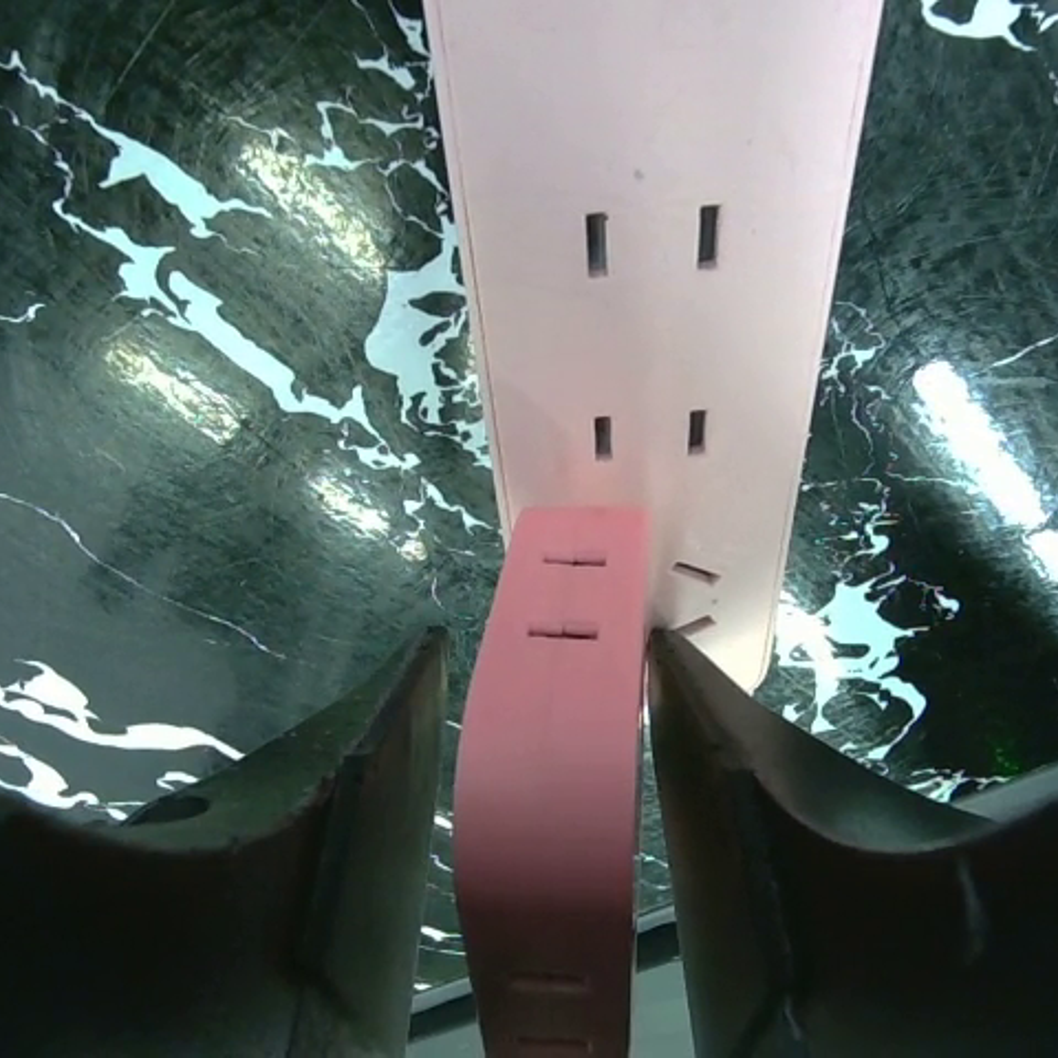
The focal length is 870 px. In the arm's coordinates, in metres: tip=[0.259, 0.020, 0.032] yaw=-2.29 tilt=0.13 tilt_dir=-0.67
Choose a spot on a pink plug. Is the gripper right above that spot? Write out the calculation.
Pink plug: at (547, 748)
Going straight down, the gripper lands at: (544, 650)
Error right in the picture ≈ 0.001 m
Error up in the picture ≈ 0.034 m (as if seen from straight overhead; perspective puts the point's pixel below the landing spot)
Picture right, in the arm's axes = (cos(yaw), sin(yaw)) = (cos(-2.29), sin(-2.29)) = (-0.659, -0.752)
Picture up, in the arm's axes = (-sin(yaw), cos(yaw)) = (0.752, -0.659)
Move = error right × picture right + error up × picture up = 0.001 × (-0.659, -0.752) + 0.034 × (0.752, -0.659) = (0.025, -0.023) m
Goal = tip + move = (0.259, 0.020) + (0.025, -0.023) = (0.284, -0.003) m
Length of the move = √(0.025² + (-0.023)²) = 0.034 m
Lined up (within 0.02 m)? 0.034 ≥ 0.02, so no
